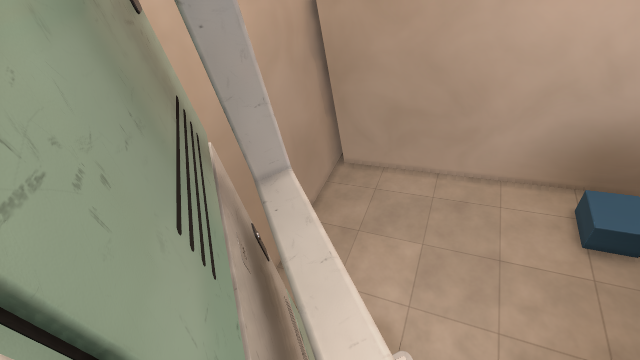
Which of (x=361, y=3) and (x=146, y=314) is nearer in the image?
(x=146, y=314)

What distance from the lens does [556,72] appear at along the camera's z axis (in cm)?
120.4

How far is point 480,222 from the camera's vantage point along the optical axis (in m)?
1.46

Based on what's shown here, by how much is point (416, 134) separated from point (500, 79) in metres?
0.47

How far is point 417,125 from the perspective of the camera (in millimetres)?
1609

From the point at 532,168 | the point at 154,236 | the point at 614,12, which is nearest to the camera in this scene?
the point at 154,236

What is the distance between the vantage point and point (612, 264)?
120.0 centimetres

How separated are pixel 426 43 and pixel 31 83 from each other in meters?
1.48

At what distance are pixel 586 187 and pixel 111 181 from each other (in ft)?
6.37

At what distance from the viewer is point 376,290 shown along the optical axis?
51.41 inches

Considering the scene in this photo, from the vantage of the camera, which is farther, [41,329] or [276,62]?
[276,62]

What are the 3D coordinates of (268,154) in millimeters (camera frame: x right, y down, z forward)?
(-45, -22, 260)

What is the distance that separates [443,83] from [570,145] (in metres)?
0.64

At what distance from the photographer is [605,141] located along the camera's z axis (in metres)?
1.30

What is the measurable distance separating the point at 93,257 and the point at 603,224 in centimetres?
162.3

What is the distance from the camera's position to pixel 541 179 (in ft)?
5.03

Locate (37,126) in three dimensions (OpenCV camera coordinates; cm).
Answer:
(-5.8, -1.1, 6.2)

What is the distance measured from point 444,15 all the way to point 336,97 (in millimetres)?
658

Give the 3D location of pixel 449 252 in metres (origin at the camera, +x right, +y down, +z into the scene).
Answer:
(0.592, 0.331, 1.374)

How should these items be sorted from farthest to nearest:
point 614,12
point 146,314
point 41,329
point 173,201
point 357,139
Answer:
point 357,139 → point 614,12 → point 173,201 → point 146,314 → point 41,329

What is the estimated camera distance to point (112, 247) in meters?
0.07

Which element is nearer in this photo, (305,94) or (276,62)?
(276,62)

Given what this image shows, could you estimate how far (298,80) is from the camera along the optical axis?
143.9 cm
